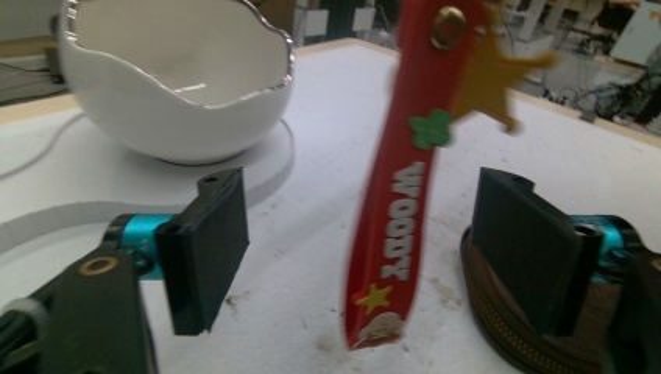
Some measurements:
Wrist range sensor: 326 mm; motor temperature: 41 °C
So how far away from us is pixel (254, 47) in this picture? 0.260 m
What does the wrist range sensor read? The wrist range sensor reads 326 mm.
From where the camera sits, does pixel (3, 167) lie nearer than pixel (234, 298)? (yes/no) no
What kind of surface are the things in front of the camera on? They are on a white tabletop with some dark smudges.
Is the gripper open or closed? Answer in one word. Open
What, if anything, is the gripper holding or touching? The gripper doesn't appear to be holding anything.
Work out whether pixel (55, 88) or the red strap @ (398, 203) is the more distant one. pixel (55, 88)
